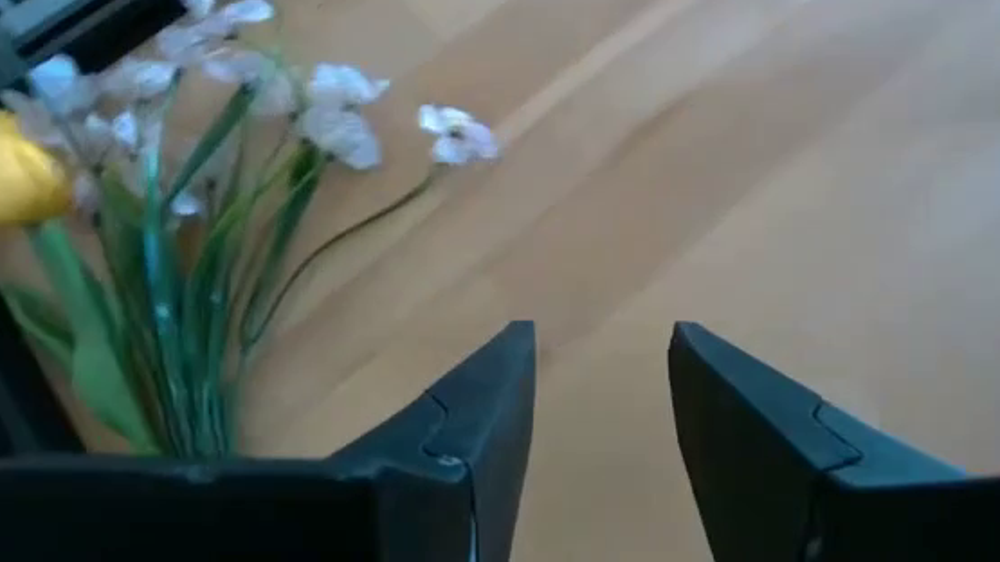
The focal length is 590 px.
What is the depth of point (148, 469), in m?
0.037
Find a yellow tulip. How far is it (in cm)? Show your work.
Location: (2, 172)
Edges: (9, 111), (17, 226)
Apparent size = sqrt((17 - 9)^2 + (226 - 111)^2) = 115 px
Real size: about 4.5 cm
Distance from the camera = focal length * real size / apparent size = 590 * 4.5 / 115 = 23.1 cm
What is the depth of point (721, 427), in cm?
8.0
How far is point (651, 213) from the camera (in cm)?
24.0
